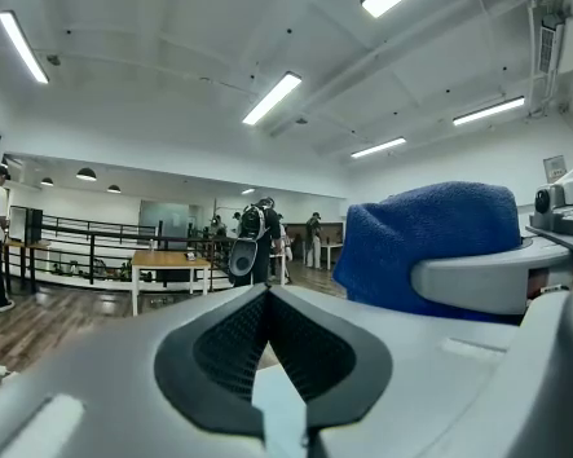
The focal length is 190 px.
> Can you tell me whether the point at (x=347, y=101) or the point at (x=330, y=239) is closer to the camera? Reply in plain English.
The point at (x=347, y=101) is nearer.
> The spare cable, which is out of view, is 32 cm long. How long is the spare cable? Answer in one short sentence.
The spare cable is 32 cm long.
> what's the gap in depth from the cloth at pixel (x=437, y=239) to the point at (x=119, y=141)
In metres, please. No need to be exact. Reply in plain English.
About 2.3 meters further away.
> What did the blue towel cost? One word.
Unknown.
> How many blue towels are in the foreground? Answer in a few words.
Just one blue towel.
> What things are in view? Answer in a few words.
Gripper, blue towel, tables, people, railing, ceiling lights.
